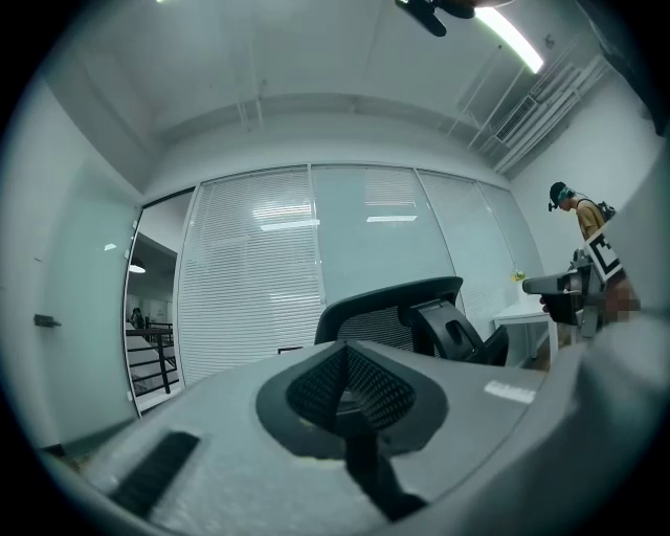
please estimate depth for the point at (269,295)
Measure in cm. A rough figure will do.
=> Maybe 95 cm.
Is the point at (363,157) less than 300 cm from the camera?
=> Yes.
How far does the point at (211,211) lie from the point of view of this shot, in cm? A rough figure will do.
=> It's roughly 107 cm from the lens.
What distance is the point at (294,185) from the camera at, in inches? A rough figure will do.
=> 48 in.
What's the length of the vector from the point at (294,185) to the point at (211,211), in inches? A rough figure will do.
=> Around 29 in.
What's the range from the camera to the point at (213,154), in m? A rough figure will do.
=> It's roughly 1.22 m from the lens.
